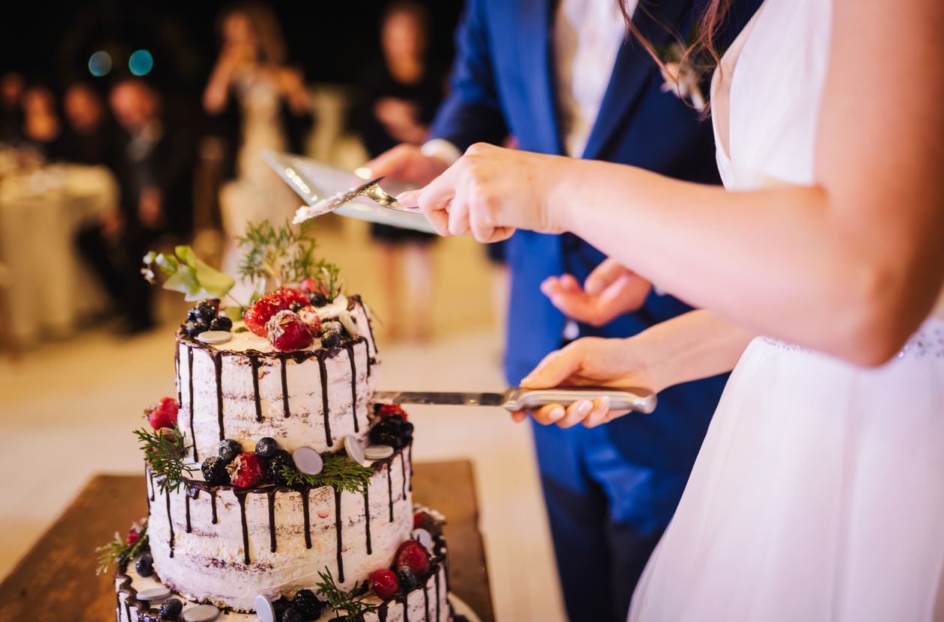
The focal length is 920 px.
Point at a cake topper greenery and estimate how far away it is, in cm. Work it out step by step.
Location: (256, 265)
Endpoints: (144, 275), (335, 265)
Size in the image = sqrt((335 - 144)^2 + (275 - 265)^2) = 191 px
Actual size ≈ 16.7 cm
Distance = focal length * actual size / size in the image = 920 * 16.7 / 191 = 80.4 cm
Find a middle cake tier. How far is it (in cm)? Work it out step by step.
Location: (275, 535)
Endpoints: (151, 552), (412, 516)
Size in the image = sqrt((412 - 151)^2 + (552 - 516)^2) = 263 px
Actual size ≈ 21.2 cm
Distance = focal length * actual size / size in the image = 920 * 21.2 / 263 = 74.2 cm
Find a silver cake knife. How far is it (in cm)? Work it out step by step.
Location: (527, 398)
Endpoints: (373, 397), (655, 398)
Size in the image = sqrt((655 - 373)^2 + (398 - 397)^2) = 282 px
Actual size ≈ 23.7 cm
Distance = focal length * actual size / size in the image = 920 * 23.7 / 282 = 77.3 cm
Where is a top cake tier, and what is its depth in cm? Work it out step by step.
Location: (277, 388)
Endpoints: (180, 403), (375, 371)
Size in the image = sqrt((375 - 180)^2 + (403 - 371)^2) = 198 px
Actual size ≈ 15.7 cm
Distance = focal length * actual size / size in the image = 920 * 15.7 / 198 = 72.9 cm
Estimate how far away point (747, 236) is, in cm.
51.9
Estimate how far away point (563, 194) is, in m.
0.575
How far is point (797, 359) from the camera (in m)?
0.658
